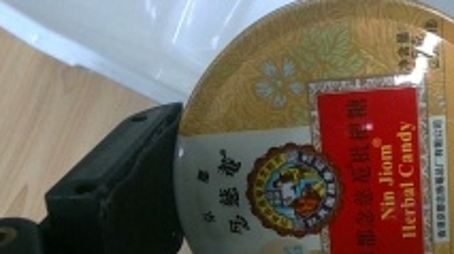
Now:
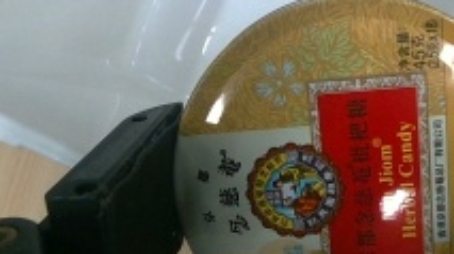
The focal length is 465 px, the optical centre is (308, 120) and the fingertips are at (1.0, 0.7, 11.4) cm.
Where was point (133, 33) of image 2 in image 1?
[174, 17]
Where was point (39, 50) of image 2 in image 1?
[95, 12]
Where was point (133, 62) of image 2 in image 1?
[173, 43]
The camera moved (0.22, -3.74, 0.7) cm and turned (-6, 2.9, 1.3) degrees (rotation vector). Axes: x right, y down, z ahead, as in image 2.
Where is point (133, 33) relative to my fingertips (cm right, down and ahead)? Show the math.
In image 1: (174, 17)
Lens distortion: small
With the camera's turn undone = (174, 17) rotated by (6, -2.9, -1.3) degrees = (141, -34)
Disparity in y = -34 - 33 = -67 px
Pixels from centre = -34 - 120 = -154 px
Depth = (focal length · move down - pixels from centre · move ahead) / disparity = (465 · (-3.74) - (-154) · 0.7) / (-67) = (-1739.1 - (-107.8)) / (-67) = -1631.3 / (-67) = 24.3 cm
Right of the camera = (x - centre x) · depth / focal length = (133 - 308) · 24.3 / 465 = -9.1 cm
Down from the camera = (y - centre y) · depth / focal length = (33 - 120) · 24.3 / 465 = -4.5 cm
Offset = (right, down, depth) - fingertips = (-9.1, -4.5, 24.3) - (1.0, 0.7, 11.4) = (-10.1, -5.2, 12.9) cm
Between the fingers? no
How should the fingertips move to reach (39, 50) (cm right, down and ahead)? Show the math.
In image 1: (95, 12)
Lens distortion: small
With the camera's turn undone = (95, 12) rotated by (6, -2.9, -1.3) degrees = (56, -39)
Disparity in y = -39 - 50 = -89 px
Pixels from centre = -39 - 120 = -159 px
Depth = (focal length · move down - pixels from centre · move ahead) / disparity = (465 · (-3.74) - (-159) · 0.7) / (-89) = (-1739.1 - (-111.3)) / (-89) = -1627.8 / (-89) = 18.3 cm
Right of the camera = (x - centre x) · depth / focal length = (39 - 308) · 18.3 / 465 = -10.6 cm
Down from the camera = (y - centre y) · depth / focal length = (50 - 120) · 18.3 / 465 = -2.8 cm
Offset = (right, down, depth) - fingertips = (-10.6, -2.8, 18.3) - (1.0, 0.7, 11.4) = (-11.6, -3.5, 6.9) cm
Between the fingers? no
